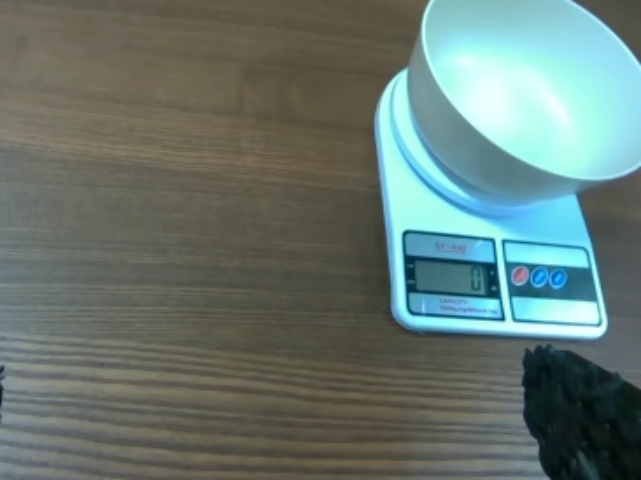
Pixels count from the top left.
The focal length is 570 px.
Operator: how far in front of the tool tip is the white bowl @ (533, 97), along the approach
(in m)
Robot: 0.342 metres
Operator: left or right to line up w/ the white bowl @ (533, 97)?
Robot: right
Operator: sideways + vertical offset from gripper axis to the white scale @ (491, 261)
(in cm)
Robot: right by 14.3 centimetres, down by 14.6 centimetres
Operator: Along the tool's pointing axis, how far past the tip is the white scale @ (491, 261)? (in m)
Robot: 0.243 metres
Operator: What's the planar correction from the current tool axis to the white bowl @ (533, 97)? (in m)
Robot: right by 0.195 metres, down by 0.064 metres
